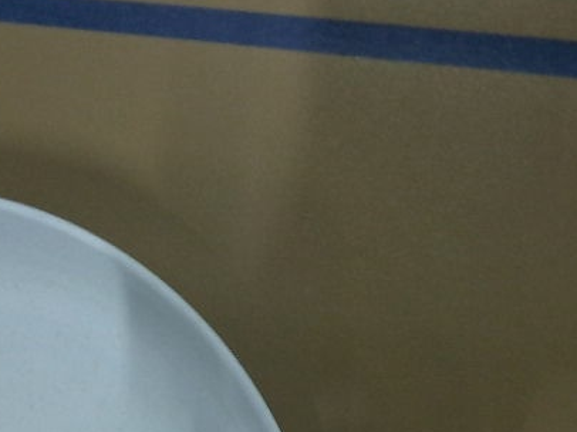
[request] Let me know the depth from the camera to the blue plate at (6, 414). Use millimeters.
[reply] 198
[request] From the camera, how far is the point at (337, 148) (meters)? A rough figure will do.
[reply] 0.19
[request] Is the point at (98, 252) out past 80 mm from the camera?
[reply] yes
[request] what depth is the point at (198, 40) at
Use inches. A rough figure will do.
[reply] 8
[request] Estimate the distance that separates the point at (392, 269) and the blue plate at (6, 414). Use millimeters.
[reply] 126
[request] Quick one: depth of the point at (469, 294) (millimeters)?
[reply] 187
